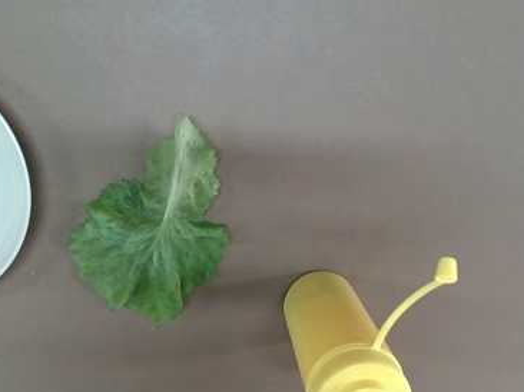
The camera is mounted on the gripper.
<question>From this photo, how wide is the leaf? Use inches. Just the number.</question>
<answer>5.5</answer>
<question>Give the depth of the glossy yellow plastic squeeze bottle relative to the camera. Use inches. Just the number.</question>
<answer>13.0</answer>
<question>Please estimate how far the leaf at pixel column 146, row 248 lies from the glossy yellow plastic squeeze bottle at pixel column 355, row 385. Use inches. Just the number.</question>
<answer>8.2</answer>
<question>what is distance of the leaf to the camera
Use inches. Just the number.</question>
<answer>17.8</answer>
